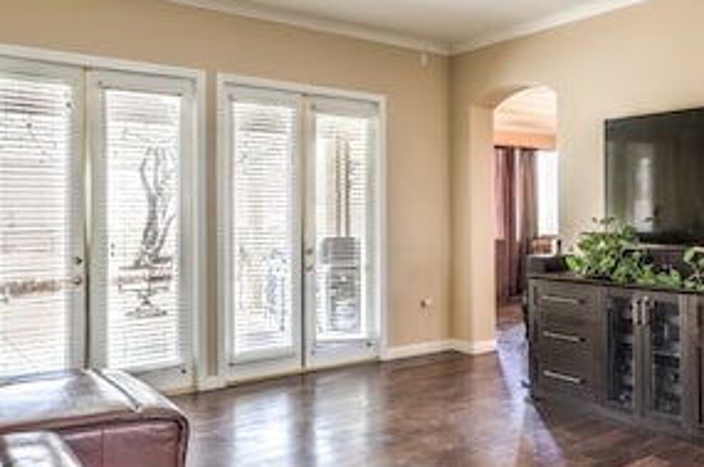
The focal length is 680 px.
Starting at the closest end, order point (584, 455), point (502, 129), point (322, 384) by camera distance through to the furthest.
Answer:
point (584, 455), point (322, 384), point (502, 129)

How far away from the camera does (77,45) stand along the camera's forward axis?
4783 millimetres

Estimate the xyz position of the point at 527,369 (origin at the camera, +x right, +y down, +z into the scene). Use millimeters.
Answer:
(1390, 1067, 5288)

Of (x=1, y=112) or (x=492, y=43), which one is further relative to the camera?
(x=492, y=43)

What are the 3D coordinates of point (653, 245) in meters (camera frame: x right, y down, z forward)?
(2.13, 0.09, 4.68)

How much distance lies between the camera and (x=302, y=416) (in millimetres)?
4521

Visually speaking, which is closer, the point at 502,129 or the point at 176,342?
the point at 176,342

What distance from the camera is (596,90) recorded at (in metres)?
5.21

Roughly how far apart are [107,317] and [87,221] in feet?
2.23

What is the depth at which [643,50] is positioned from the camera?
486cm

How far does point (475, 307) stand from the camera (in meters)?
6.47

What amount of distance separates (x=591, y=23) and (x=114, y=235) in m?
3.93

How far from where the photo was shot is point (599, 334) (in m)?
4.40

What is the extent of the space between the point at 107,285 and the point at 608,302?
3.41 meters

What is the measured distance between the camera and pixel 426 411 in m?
4.57

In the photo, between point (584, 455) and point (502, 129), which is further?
point (502, 129)

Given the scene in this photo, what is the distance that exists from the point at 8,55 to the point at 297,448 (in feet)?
10.2

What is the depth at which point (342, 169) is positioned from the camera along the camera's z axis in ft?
19.7

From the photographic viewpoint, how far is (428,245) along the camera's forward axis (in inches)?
258

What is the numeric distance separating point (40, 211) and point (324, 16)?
2685mm

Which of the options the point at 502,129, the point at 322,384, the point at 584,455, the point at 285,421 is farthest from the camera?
the point at 502,129

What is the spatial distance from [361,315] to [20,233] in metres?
2.82

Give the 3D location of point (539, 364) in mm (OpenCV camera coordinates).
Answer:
(1352, 936, 4805)
